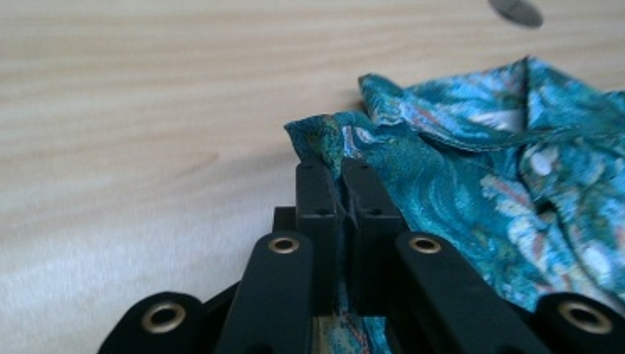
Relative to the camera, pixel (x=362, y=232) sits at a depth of 7.8 cm.
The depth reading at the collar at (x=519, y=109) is 23.4 cm.
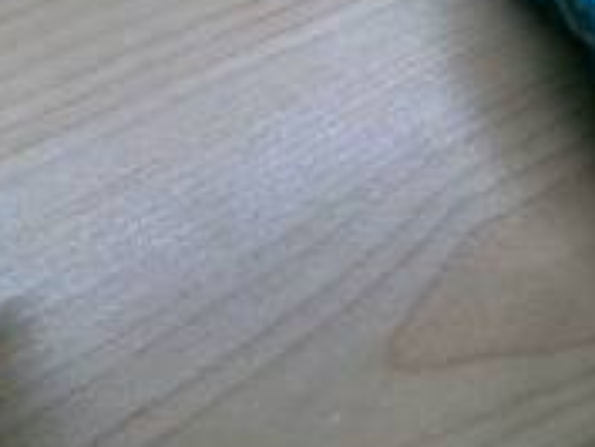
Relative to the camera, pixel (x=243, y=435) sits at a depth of 9.4 cm.
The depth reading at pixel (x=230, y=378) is 9.7 cm.
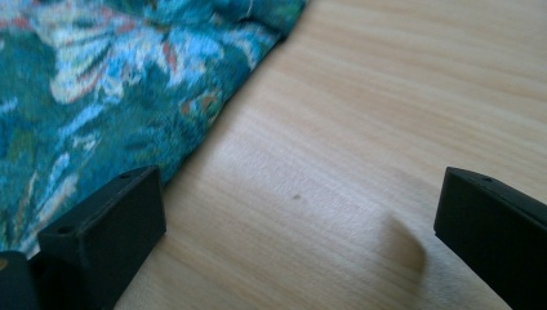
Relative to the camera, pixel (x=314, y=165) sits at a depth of 11.3 cm.
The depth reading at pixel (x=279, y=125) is 12.2 cm.
